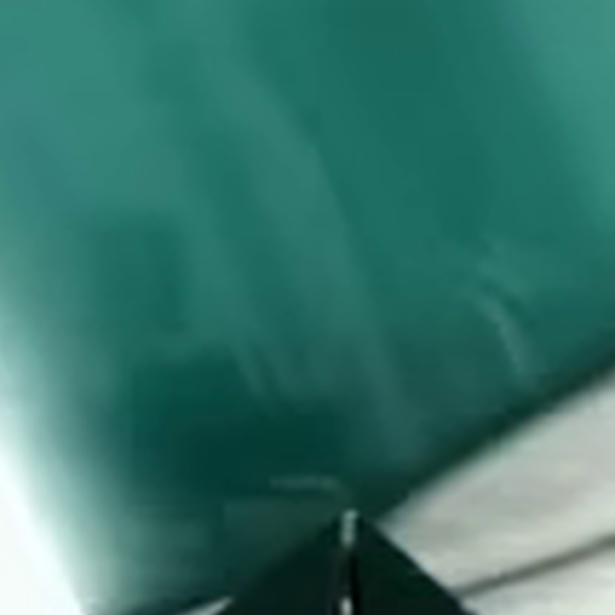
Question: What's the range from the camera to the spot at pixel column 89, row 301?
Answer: 32.5 cm.

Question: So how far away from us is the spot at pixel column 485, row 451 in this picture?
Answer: 33.0 cm.

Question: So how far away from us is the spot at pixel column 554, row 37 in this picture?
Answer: 32.9 cm.

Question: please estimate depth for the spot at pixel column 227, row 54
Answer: 32.5 cm.

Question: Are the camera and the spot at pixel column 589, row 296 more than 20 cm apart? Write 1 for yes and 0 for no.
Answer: 1

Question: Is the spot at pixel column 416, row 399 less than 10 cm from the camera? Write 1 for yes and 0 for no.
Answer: 0

